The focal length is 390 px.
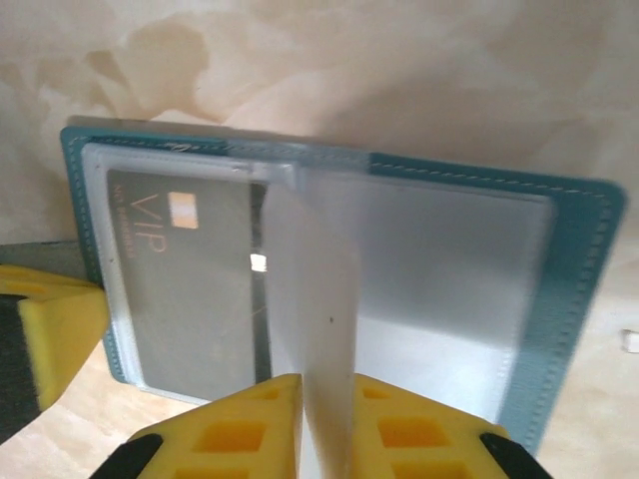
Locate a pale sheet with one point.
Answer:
(310, 279)

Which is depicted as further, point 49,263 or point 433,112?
point 49,263

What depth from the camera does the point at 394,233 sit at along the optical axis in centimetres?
11.5

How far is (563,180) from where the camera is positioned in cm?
9.9

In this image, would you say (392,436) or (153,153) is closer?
(392,436)

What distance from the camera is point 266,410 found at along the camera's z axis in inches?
2.82

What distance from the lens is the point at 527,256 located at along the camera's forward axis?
0.108 metres

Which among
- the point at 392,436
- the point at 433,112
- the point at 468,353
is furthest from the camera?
the point at 468,353

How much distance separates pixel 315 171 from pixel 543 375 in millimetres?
94

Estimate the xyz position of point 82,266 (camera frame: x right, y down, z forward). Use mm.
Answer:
(-87, 8, 142)

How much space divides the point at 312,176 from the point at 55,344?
0.090 metres

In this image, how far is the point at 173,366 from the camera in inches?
5.66

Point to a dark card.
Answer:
(190, 289)

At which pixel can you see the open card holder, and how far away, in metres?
(579, 259), 0.105 metres

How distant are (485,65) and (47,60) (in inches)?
5.03

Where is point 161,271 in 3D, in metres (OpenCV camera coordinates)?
(-0.051, 0.009, 0.127)

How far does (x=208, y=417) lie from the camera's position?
0.070 meters

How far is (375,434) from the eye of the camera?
6.4 cm

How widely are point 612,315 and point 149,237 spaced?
138mm

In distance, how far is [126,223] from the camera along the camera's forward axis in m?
0.123
